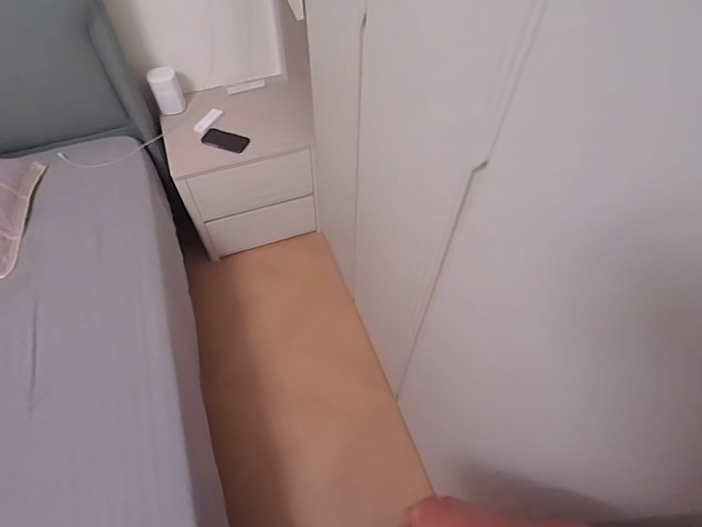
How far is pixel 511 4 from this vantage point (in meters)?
0.432

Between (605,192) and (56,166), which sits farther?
(56,166)

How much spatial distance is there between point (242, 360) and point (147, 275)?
0.646 m

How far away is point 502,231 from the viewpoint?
0.577 meters

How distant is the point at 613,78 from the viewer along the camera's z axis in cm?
35.0

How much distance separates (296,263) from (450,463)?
3.669 ft

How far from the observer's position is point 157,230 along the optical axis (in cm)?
128.7

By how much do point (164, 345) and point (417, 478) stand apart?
101.9 cm

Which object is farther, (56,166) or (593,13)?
(56,166)

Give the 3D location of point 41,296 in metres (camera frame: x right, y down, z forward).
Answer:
(-0.854, 0.090, 1.136)

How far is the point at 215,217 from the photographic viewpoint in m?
1.686

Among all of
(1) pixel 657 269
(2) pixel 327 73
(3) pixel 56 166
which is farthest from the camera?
(3) pixel 56 166

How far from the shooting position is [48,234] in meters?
1.248

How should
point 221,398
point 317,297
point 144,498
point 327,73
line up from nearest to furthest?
point 144,498 → point 327,73 → point 221,398 → point 317,297

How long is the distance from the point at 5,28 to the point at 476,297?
1.572 meters

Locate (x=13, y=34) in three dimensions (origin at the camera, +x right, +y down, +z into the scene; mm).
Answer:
(-1033, -700, 1265)

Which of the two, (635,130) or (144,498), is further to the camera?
(144,498)

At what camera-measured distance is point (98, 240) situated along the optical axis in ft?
4.127

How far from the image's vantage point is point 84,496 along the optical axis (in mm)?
860

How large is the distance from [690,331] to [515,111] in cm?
28.3

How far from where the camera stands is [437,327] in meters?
0.896

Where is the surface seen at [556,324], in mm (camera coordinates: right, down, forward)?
(275, 82, 556)

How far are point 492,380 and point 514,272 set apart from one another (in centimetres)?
25.6
